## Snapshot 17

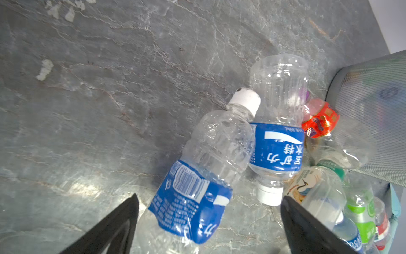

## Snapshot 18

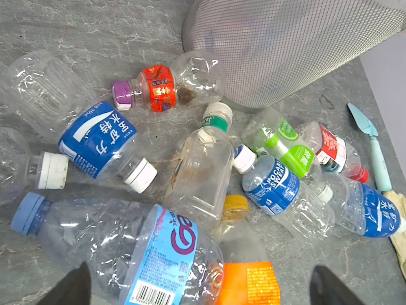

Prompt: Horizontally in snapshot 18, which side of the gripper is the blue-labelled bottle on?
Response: Left

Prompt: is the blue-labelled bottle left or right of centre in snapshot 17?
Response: Right

